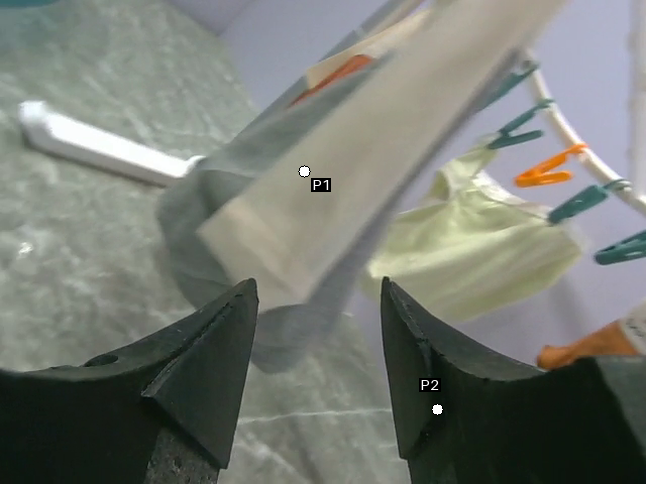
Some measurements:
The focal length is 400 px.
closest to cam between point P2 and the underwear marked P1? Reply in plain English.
Point P2 sits closer.
